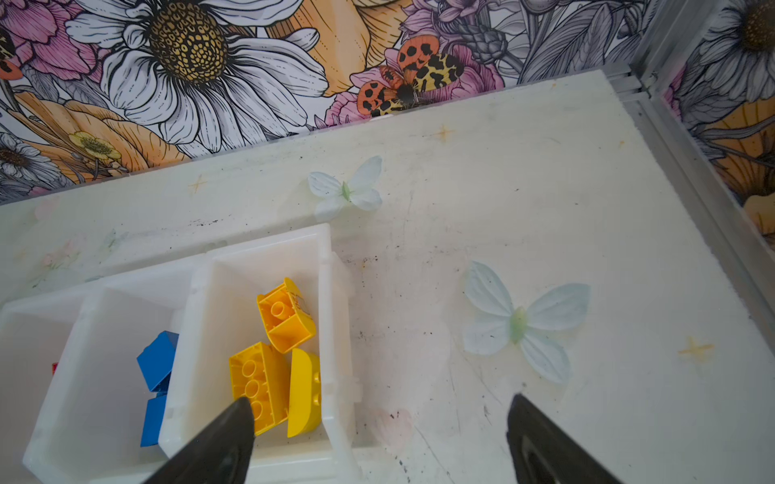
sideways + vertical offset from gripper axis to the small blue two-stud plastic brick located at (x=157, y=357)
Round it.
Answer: 20 cm left, then 10 cm down.
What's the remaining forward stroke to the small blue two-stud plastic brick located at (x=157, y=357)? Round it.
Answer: 11 cm.
